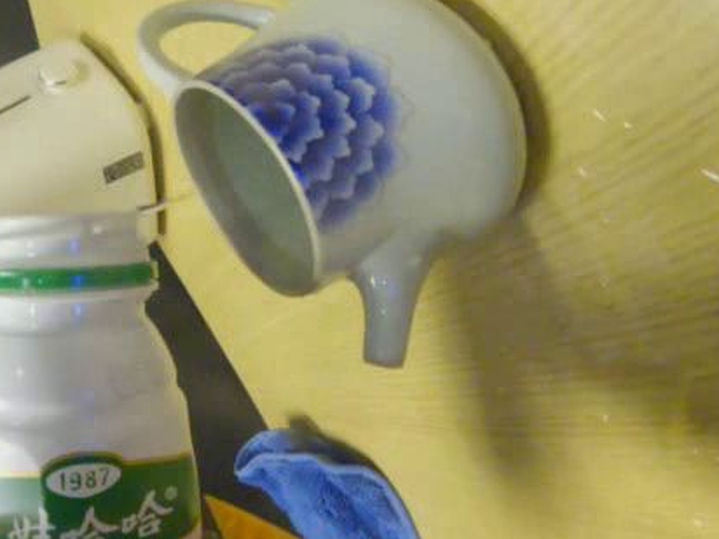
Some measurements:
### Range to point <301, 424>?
18.6 inches

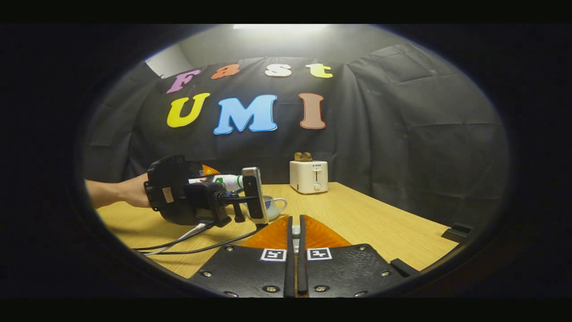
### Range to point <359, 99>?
29.1 inches

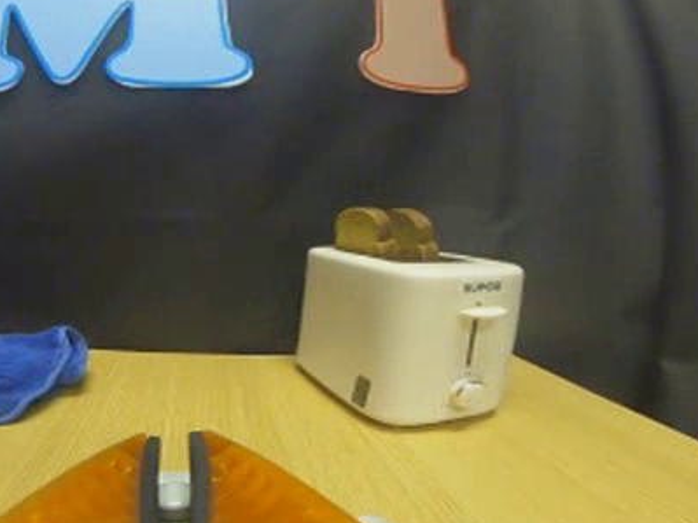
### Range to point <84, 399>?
17.6 inches

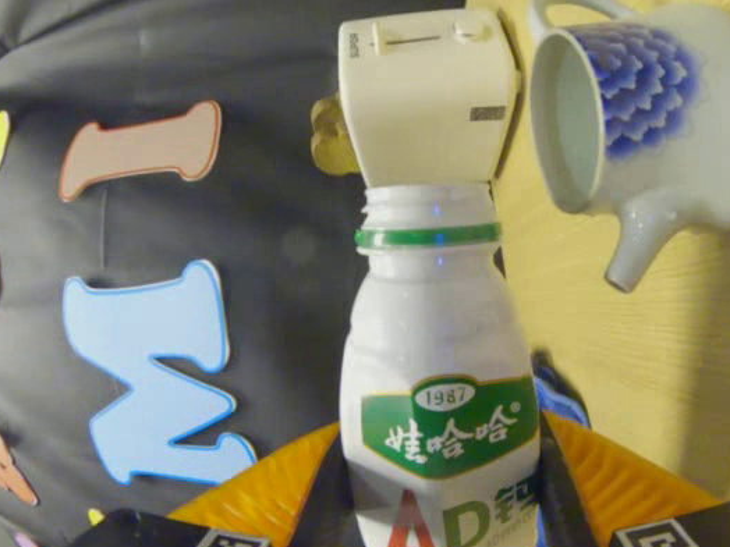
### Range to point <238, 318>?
22.4 inches

